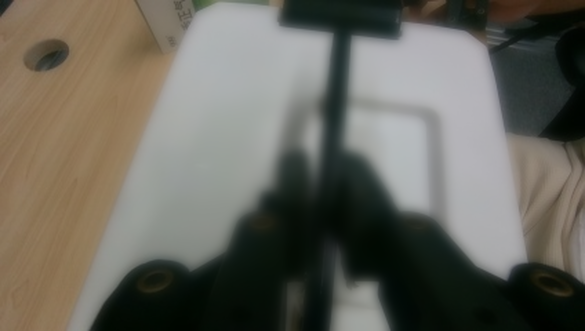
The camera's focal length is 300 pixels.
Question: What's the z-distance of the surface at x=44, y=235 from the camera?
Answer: ~263 millimetres

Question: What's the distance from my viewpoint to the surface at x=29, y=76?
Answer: ~335 millimetres

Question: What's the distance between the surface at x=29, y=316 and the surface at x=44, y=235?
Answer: ~65 millimetres

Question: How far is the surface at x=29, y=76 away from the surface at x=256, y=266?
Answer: ~419 millimetres

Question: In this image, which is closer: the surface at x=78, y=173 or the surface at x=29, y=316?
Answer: the surface at x=29, y=316

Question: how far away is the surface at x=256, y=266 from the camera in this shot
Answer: ~58 millimetres

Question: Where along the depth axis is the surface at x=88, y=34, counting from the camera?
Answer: ~362 millimetres

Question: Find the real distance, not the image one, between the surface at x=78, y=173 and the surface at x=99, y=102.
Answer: ~83 millimetres

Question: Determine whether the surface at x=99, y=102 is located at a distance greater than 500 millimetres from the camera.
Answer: no

